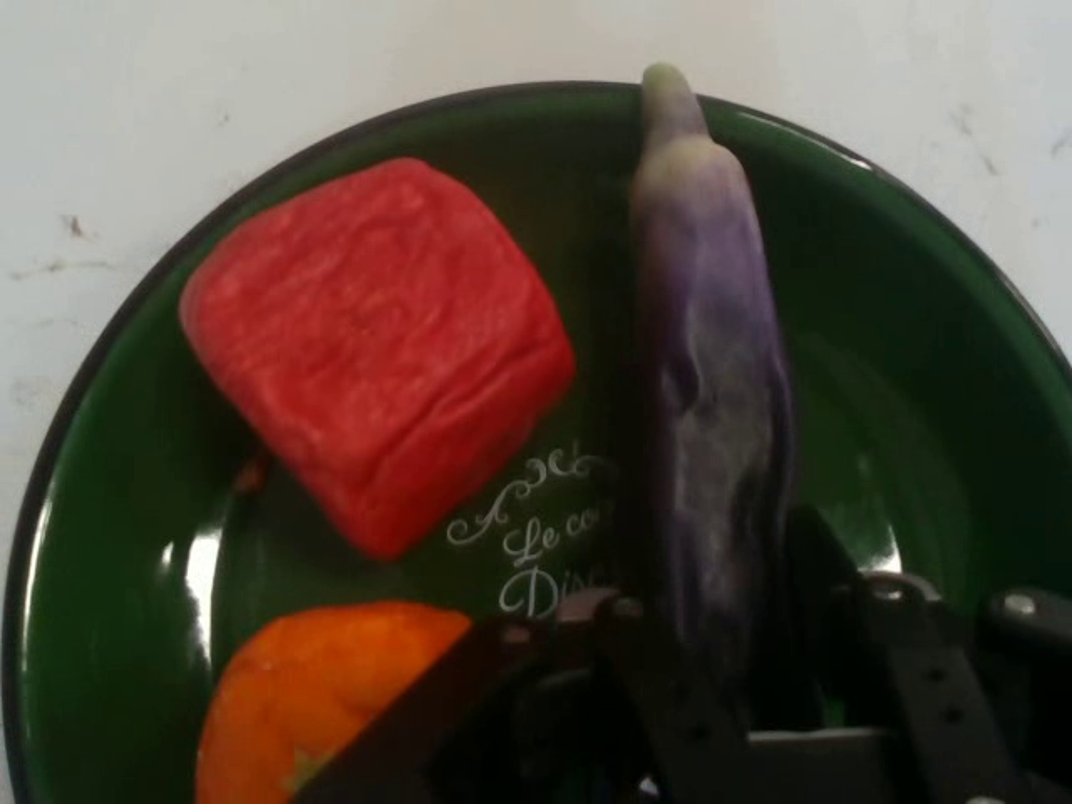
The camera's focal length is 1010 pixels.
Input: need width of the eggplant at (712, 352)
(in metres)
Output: Something like 0.025 m.
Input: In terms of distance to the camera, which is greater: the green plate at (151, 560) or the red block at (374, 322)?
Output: The green plate is deeper.
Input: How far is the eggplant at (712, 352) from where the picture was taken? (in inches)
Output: Its depth is about 6.7 in.
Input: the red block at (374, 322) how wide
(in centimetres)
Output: Maybe 5.7 cm.
